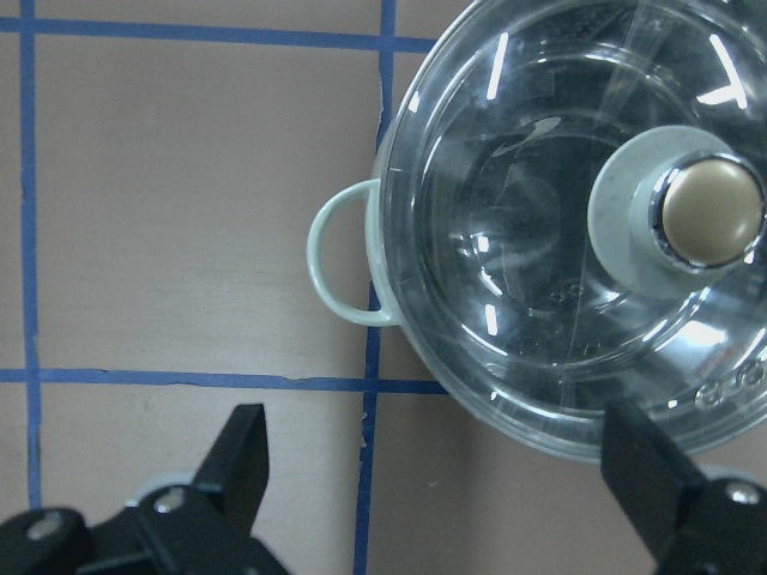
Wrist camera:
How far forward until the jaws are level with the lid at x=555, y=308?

19.1 centimetres

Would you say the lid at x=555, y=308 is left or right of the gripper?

right

